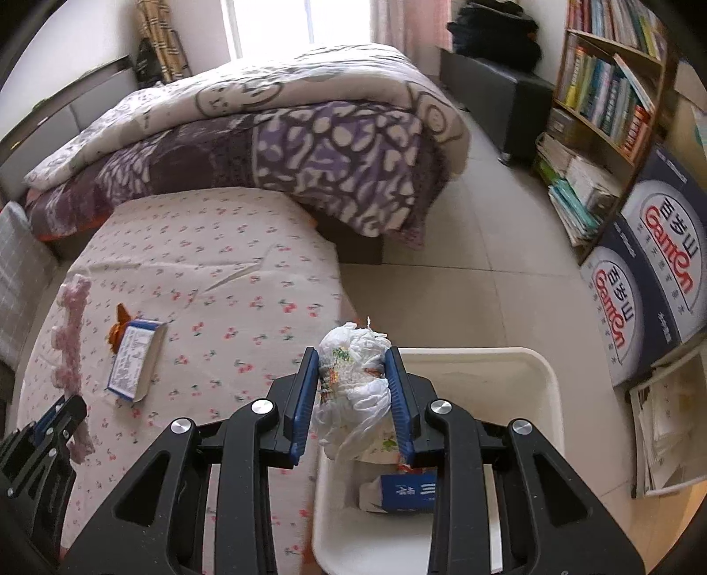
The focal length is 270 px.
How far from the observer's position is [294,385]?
89 mm

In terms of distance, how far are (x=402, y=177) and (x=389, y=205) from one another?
0.162 feet

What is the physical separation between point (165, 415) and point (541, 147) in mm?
1224

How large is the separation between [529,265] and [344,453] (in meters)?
0.72

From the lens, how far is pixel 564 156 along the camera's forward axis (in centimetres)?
61.5

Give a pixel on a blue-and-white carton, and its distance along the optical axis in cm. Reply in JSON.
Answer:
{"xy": [407, 491], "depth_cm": 30.5}

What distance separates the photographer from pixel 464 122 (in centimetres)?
44.7

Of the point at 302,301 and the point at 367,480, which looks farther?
the point at 367,480

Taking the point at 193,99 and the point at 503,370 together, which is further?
the point at 193,99

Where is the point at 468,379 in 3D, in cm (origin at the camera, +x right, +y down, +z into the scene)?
(12.4, 9.8, 26.7)

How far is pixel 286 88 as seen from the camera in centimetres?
37.8

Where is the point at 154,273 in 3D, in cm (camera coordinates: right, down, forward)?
(-27.4, -2.2, 30.2)

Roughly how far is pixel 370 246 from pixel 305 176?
234mm

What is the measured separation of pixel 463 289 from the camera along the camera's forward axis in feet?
1.93

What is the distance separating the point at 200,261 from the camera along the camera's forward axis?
314mm

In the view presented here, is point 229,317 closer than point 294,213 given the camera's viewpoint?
Yes

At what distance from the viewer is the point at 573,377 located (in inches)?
17.27

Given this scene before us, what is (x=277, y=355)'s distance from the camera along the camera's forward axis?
24.0cm

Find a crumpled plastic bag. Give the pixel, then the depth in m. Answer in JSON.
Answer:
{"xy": [354, 376], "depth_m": 0.107}

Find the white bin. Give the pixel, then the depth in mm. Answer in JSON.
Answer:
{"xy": [508, 367], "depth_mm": 241}
